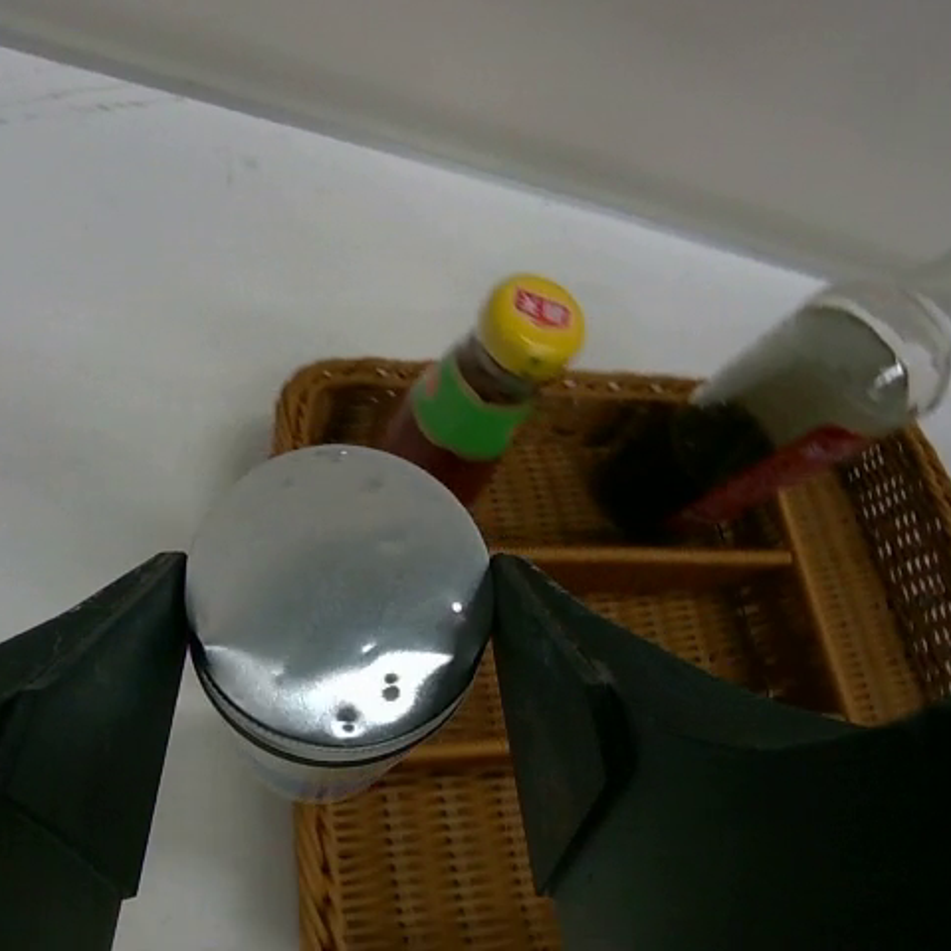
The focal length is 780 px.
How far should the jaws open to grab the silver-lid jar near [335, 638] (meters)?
Roughly 0.056 m.

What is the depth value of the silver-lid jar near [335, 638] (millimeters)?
Roughly 128 mm.

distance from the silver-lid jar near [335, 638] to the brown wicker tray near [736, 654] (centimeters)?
Roughly 37.2 cm.

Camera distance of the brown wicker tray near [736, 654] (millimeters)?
Roughly 426 mm.

